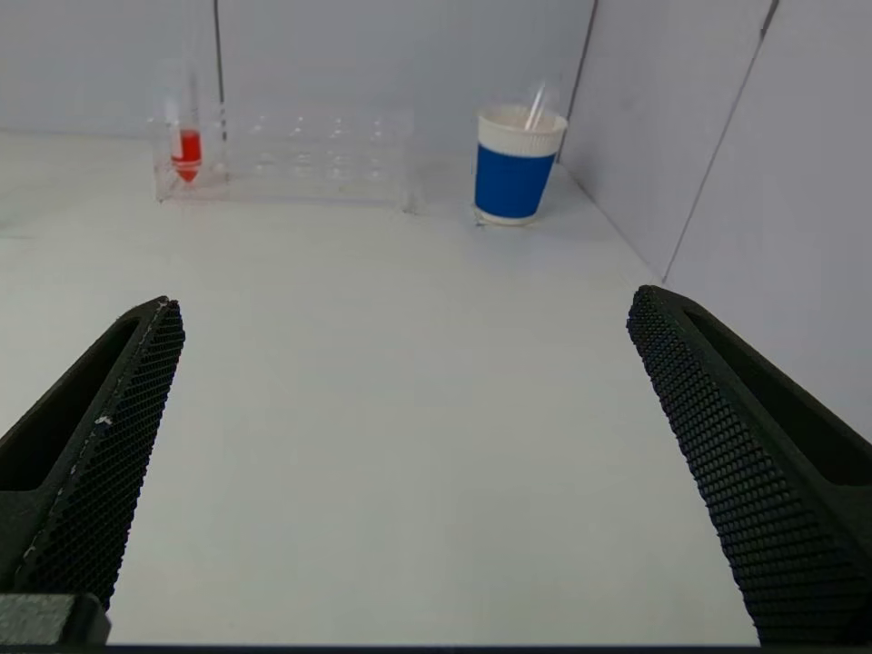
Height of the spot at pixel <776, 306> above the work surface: 2.0 inches
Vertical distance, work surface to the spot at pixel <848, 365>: 2.1 inches
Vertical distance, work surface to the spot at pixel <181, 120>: 2.7 inches
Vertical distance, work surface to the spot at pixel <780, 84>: 6.2 inches
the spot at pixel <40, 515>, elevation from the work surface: 6.3 inches
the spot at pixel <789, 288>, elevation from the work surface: 2.5 inches
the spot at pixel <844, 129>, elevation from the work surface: 5.9 inches
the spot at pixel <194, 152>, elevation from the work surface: 1.6 inches
